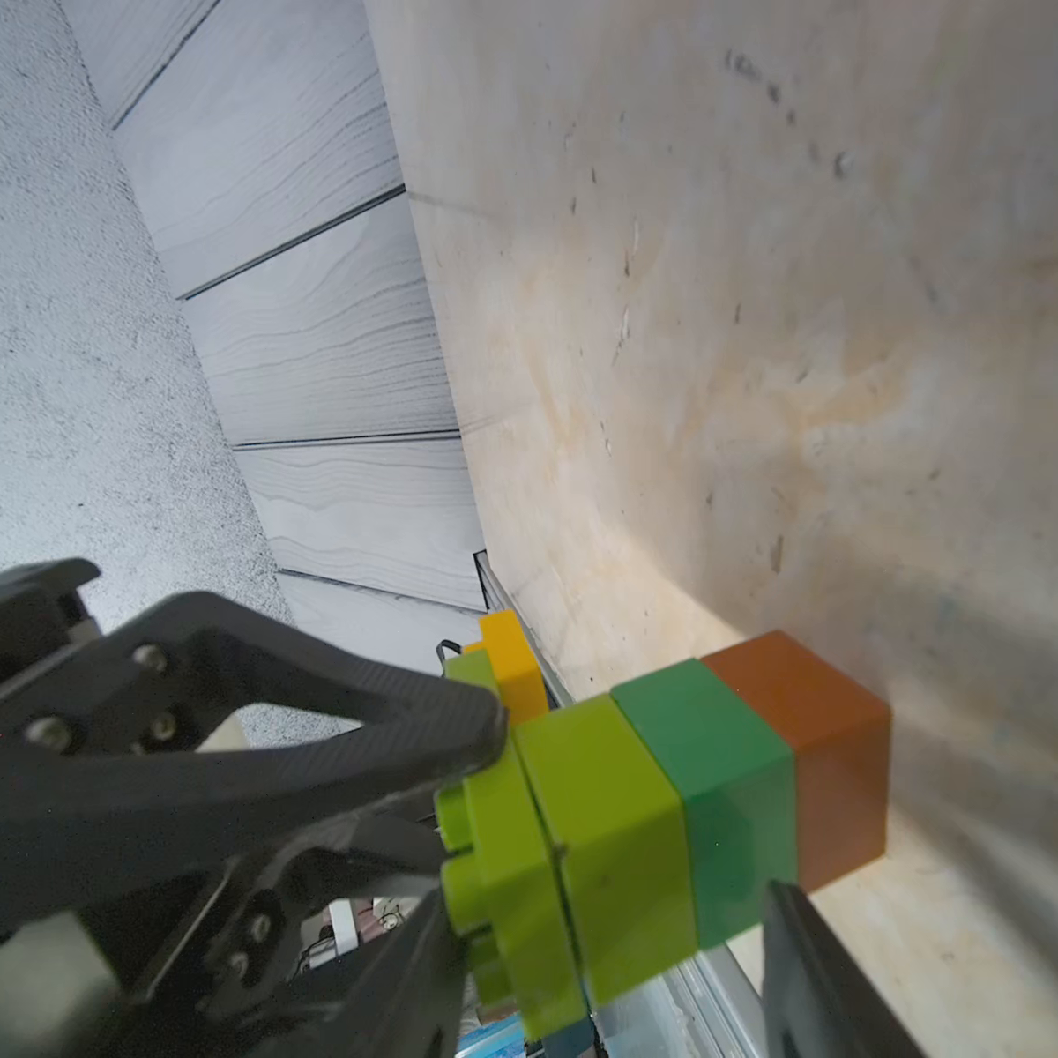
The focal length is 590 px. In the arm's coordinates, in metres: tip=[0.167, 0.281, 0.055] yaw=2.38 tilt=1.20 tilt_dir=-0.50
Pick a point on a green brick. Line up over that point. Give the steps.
Green brick: at (608, 802)
Spot straight below the gripper: (849, 799)
Gap right in the picture ≈ -0.004 m
Gap up in the picture ≈ 0.021 m
Picture right, in the arm's axes = (cos(yaw), sin(yaw)) = (cos(2.38), sin(2.38)) = (-0.724, 0.690)
Picture up, in the arm's axes = (-sin(yaw), cos(yaw)) = (-0.690, -0.724)
Move = gap right · picture right + gap up · picture up = -0.004 · (-0.724, 0.690) + 0.021 · (-0.690, -0.724) = (-0.012, -0.018) m
New position = tip + move = (0.167, 0.281) + (-0.012, -0.018) = (0.155, 0.263) m
Distance to move = √((-0.012)² + (-0.018)²) = 0.022 m
Lined up before moving (within 0.02 m)? 0.022 ≥ 0.02, so no
